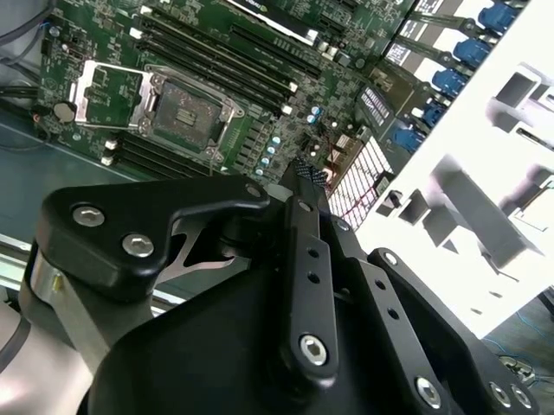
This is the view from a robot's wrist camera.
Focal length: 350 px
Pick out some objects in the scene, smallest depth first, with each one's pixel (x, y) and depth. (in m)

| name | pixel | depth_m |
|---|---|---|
| blue connector | [499, 17] | 0.188 |
| blue connector | [472, 52] | 0.196 |
| blue connector | [449, 81] | 0.206 |
| blue connector | [434, 111] | 0.220 |
| blue connector | [409, 140] | 0.223 |
| black memory slot | [325, 22] | 0.294 |
| black memory slot | [162, 33] | 0.304 |
| black memory slot | [296, 61] | 0.315 |
| black memory slot | [196, 56] | 0.315 |
| green motherboard | [143, 89] | 0.323 |
| black memory slot | [154, 152] | 0.367 |
| white metal panel | [498, 161] | 0.377 |

